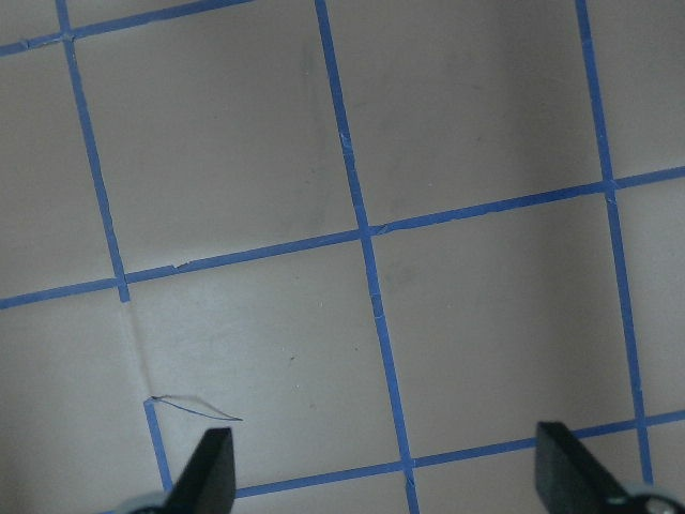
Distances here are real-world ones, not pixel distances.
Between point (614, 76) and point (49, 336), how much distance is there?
0.61 metres

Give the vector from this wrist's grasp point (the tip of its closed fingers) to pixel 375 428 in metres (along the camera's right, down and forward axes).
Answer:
(0.019, 0.116, 0.344)

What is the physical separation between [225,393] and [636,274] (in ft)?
1.39

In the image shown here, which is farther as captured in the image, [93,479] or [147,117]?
[93,479]

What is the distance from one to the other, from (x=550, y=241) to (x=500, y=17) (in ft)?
0.71

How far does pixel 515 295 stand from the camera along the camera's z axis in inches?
19.21

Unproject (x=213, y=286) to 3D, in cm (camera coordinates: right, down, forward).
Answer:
(-13.0, 2.9, 49.3)

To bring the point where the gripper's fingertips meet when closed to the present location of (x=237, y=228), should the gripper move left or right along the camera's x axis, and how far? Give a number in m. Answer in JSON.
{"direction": "left", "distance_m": 0.117}

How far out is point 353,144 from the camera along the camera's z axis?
1.563ft

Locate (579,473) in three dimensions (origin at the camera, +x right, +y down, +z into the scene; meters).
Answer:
(0.055, 0.051, 0.117)

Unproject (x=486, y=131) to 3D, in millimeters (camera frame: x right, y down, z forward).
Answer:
(135, -120, 473)

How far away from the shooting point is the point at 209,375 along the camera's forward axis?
50.2 centimetres

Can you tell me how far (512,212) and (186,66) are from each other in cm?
34.0

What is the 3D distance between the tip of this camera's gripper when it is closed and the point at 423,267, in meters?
0.34

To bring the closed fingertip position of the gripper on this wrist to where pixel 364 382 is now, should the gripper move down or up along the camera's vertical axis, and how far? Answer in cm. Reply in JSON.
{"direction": "down", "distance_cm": 6.9}

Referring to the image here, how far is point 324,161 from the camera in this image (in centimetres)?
47.9

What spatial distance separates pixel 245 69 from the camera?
471 mm

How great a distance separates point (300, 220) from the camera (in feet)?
1.59

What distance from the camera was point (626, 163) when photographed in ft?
1.55

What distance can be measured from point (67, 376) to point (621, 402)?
55.9 centimetres

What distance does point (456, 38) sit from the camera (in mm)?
465

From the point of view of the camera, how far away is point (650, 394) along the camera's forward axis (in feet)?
1.62

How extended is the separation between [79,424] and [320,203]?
336 millimetres

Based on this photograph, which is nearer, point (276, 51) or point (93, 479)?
point (276, 51)

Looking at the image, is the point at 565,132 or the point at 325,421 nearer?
the point at 565,132
